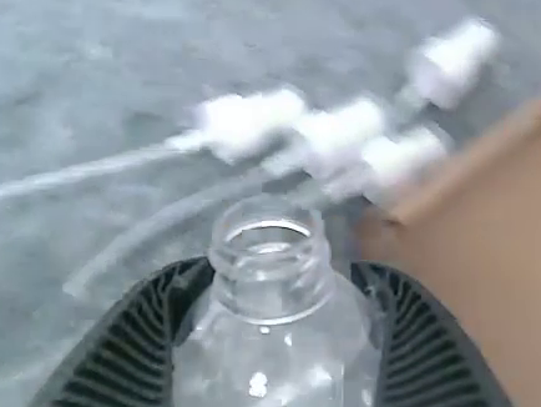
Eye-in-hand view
Q: Kindly provide the distance between the surface at 33,137 and the surface at 109,46. No need to be exact. Tell me briefly.
A: roughly 5 centimeters
Q: Kindly provide the distance between the surface at 257,11 and the surface at 30,119. No need to be exact. Tell me briefly.
A: roughly 11 centimeters
Q: Kindly provide the distance between the surface at 536,264 and the surface at 421,80. No need to be exact. Tell me briefly.
A: roughly 11 centimeters
